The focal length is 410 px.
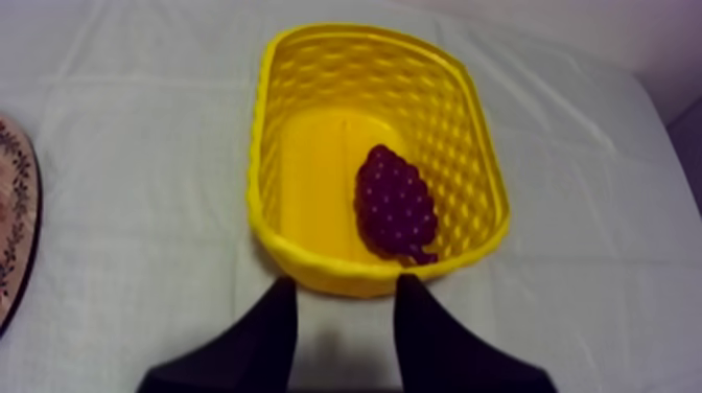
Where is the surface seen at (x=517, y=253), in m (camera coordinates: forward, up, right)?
(0.382, -0.056, 0.155)

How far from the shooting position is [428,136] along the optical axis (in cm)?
38.2

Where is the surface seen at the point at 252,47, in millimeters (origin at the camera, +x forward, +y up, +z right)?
(423, 169, -124)

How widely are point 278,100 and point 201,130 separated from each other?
8.3 cm

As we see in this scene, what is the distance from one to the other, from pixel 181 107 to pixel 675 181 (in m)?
0.72

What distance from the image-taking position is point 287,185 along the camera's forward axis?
1.162ft

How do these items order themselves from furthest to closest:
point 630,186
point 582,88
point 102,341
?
point 582,88 → point 630,186 → point 102,341

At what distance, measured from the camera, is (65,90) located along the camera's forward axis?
0.34 meters

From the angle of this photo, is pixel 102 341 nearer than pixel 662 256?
Yes

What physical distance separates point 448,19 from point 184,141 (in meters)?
0.40

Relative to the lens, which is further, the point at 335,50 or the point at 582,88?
the point at 582,88

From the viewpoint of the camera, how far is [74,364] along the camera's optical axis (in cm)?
23.7

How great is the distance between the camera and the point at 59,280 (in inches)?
10.32

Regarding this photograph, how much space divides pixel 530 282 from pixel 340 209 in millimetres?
199

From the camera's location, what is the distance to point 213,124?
0.37 meters

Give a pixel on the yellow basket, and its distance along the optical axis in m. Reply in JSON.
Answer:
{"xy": [466, 157], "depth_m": 0.332}

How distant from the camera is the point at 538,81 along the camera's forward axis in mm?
527

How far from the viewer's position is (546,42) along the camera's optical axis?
589 millimetres
